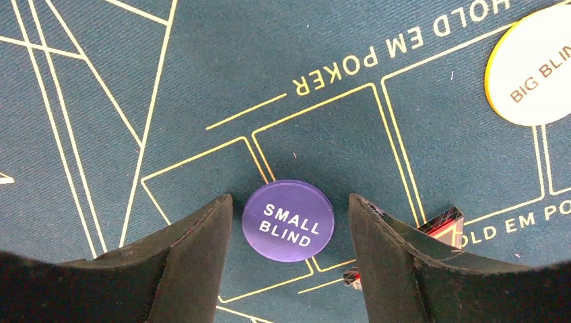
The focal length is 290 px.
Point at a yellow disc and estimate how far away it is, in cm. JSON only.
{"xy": [528, 70], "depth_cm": 12.3}
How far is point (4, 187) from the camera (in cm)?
15.0
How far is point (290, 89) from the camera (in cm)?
13.0
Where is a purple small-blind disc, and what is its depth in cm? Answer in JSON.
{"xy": [288, 219], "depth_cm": 14.8}
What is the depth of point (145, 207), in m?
0.153
